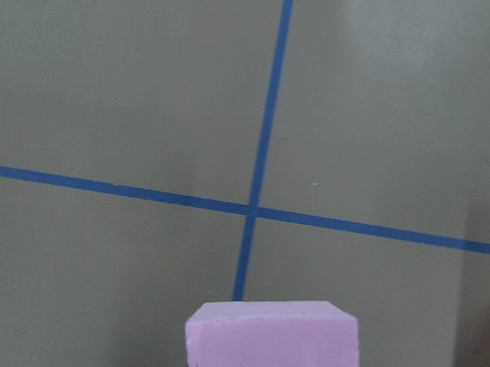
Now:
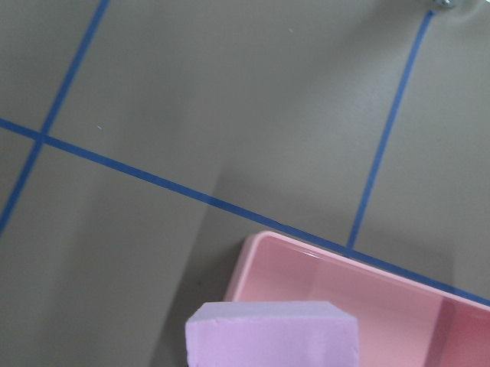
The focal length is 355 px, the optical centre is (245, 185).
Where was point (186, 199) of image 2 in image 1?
[435, 249]
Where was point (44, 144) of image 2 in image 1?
[257, 218]
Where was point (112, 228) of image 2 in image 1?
[359, 303]
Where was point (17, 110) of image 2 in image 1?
[219, 184]
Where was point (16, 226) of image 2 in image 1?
hidden
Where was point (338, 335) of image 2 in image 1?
moved
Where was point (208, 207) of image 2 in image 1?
[464, 253]
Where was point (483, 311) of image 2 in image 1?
out of view
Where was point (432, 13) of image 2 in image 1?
out of view
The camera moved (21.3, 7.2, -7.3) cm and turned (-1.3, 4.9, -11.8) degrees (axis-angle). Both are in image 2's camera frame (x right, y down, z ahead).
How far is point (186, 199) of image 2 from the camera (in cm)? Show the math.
Same point in image 1: (435, 249)
Lens distortion: small
Without the rotation = (435, 249) rotated by (1.3, -4.9, 11.8) degrees = (382, 271)
Disparity in x = 382 - 186 = 196 px
Pixels from centre = 382 - 245 = 137 px
Depth = (focal length * move right - pixels from centre * move ahead) / disparity = (355 * 21.3 - 137 * (-7.3)) / 196 = (7561.5 - (-1000.1)) / 196 = 8561.6 / 196 = 43.7 cm
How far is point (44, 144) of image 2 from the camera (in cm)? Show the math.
Same point in image 1: (257, 218)
Lens distortion: small
Without the rotation = (257, 218) rotated by (1.3, -4.9, 11.8) degrees = (221, 209)
Disparity in x = 221 - 44 = 177 px
Pixels from centre = 221 - 245 = -24 px
Depth = (focal length * move right - pixels from centre * move ahead) / disparity = (355 * 21.3 - (-24) * (-7.3)) / 177 = (7561.5 - 175.2) / 177 = 7386.3 / 177 = 41.7 cm
